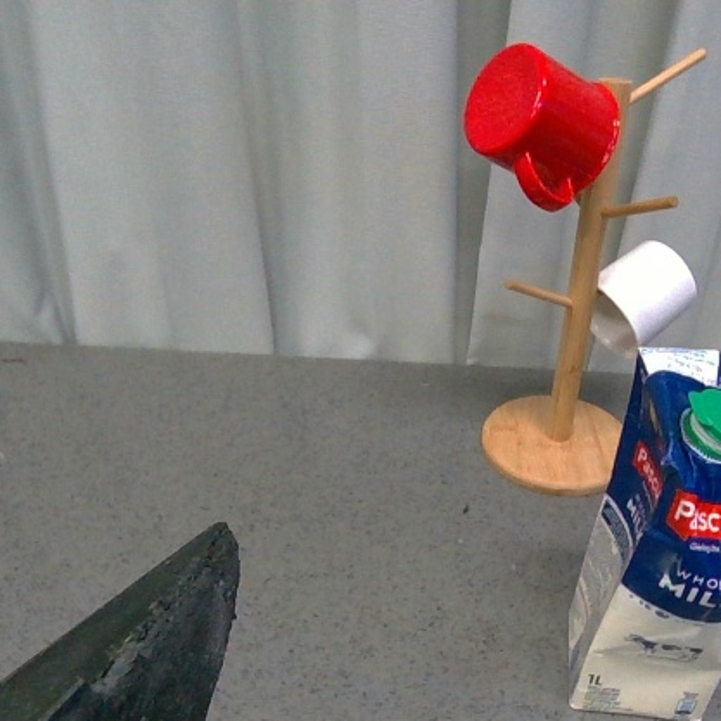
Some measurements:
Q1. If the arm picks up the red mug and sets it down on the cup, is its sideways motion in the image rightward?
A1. yes

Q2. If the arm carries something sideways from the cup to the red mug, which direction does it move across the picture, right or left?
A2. left

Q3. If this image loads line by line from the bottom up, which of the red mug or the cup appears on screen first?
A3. the cup

